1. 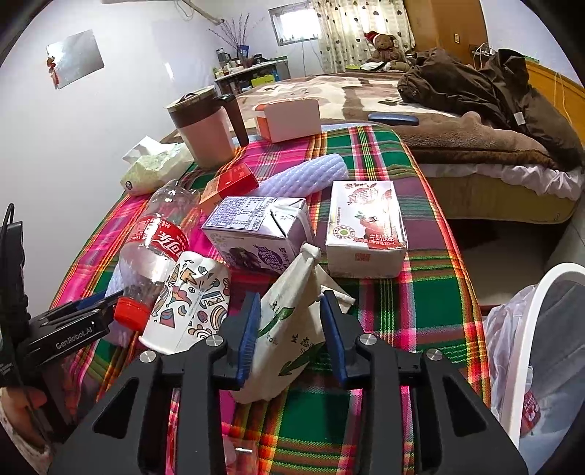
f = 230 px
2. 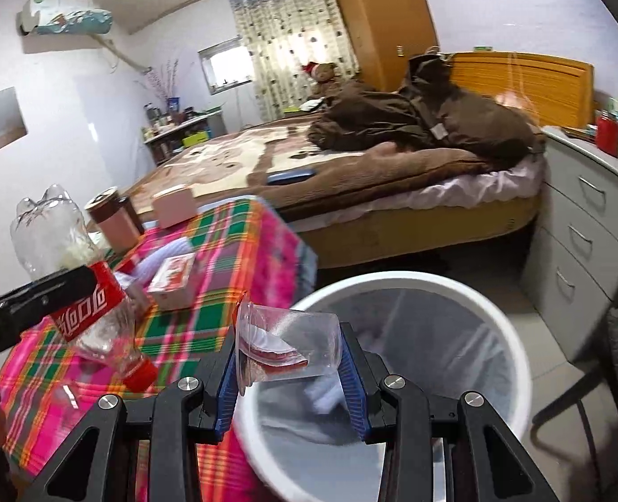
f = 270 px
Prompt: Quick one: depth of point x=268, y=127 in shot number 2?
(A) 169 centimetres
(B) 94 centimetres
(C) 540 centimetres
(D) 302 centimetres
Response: (A) 169 centimetres

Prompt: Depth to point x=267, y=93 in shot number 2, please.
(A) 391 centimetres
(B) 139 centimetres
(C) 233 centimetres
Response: (C) 233 centimetres

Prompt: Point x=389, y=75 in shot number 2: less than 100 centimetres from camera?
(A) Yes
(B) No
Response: (B) No

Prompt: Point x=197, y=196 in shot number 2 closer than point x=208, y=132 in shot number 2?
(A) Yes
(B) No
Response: (A) Yes

